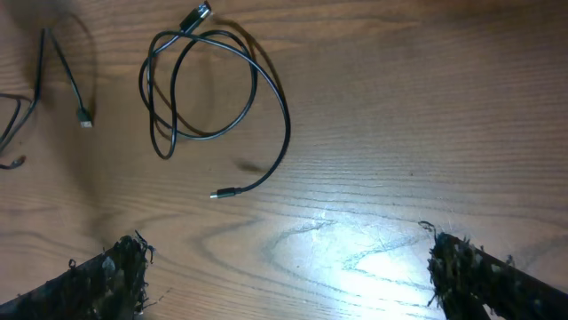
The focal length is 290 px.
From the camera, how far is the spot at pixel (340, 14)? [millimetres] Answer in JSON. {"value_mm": 266}
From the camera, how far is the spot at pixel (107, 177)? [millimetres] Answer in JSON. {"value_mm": 413}
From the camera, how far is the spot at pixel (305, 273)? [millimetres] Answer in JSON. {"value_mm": 318}
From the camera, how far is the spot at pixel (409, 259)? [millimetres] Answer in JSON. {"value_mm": 274}
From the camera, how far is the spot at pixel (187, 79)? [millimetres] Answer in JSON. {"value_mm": 338}
